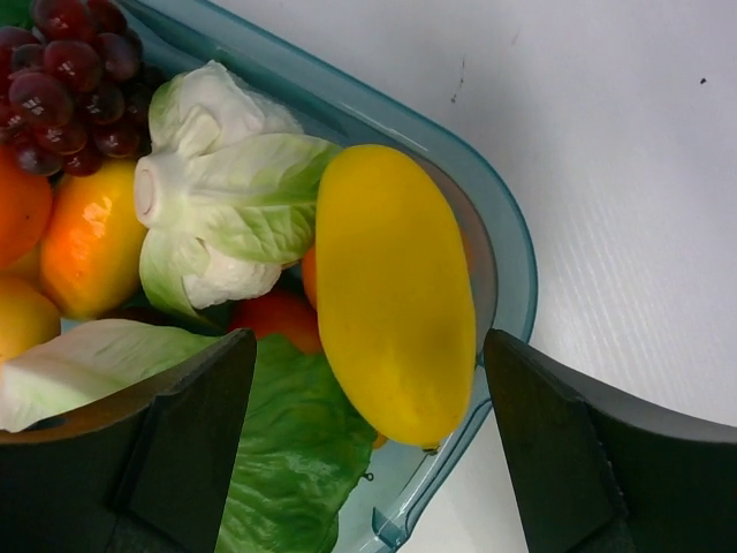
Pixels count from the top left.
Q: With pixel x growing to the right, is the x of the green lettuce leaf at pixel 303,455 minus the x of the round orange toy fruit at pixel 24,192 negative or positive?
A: positive
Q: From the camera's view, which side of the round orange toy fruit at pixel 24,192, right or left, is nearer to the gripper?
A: right
